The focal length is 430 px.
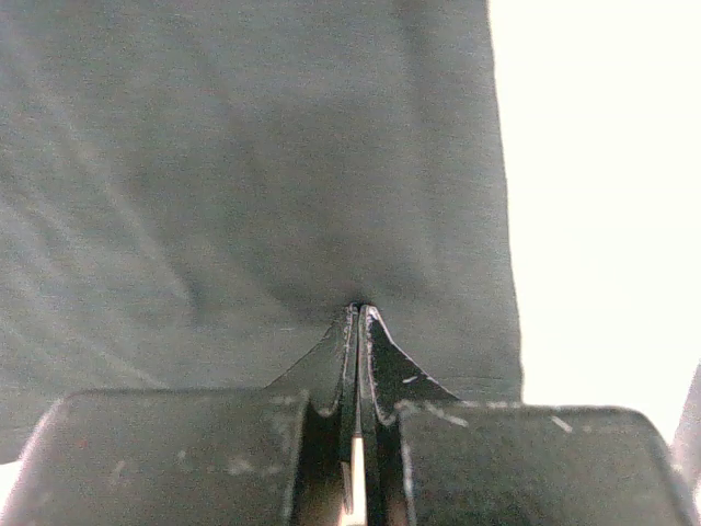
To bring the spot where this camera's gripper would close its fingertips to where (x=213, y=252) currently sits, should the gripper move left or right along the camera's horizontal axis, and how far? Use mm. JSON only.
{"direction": "left", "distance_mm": 47}

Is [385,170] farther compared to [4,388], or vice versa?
[4,388]

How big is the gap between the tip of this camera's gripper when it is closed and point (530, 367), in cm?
7.1

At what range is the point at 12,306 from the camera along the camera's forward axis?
0.153 metres

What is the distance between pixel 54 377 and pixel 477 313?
0.567 feet

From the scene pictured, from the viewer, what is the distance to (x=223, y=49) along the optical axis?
4.00 inches

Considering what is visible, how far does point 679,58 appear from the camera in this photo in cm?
9.7

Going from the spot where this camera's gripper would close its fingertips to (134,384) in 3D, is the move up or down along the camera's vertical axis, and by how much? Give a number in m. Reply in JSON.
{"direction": "down", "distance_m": 0.031}

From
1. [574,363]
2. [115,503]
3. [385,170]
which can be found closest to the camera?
[115,503]

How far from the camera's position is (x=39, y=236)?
13.3cm

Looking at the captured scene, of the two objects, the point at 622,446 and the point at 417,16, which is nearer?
the point at 622,446

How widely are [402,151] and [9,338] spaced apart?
0.165 meters

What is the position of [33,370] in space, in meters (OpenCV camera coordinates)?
(-0.133, 0.044, 0.174)

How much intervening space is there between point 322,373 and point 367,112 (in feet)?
0.211

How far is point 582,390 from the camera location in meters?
0.171

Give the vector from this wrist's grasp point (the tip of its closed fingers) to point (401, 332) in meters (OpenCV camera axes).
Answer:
(0.015, 0.006, 0.005)

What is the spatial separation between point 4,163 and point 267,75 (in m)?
0.079

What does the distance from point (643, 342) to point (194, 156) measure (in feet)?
0.539

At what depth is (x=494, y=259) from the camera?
5.28 inches

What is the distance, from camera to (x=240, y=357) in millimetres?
165

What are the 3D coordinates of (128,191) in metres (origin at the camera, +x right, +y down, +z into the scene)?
(-0.067, -0.021, 0.125)

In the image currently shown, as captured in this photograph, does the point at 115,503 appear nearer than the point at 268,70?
Yes

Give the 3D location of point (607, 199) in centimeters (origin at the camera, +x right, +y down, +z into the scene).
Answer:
(7.1, -1.8, 11.9)

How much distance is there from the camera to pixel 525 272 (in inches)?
5.39

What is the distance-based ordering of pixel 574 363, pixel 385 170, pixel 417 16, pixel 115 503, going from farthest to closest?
pixel 574 363, pixel 385 170, pixel 417 16, pixel 115 503

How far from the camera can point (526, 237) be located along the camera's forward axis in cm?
12.9

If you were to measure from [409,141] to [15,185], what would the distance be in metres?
0.112
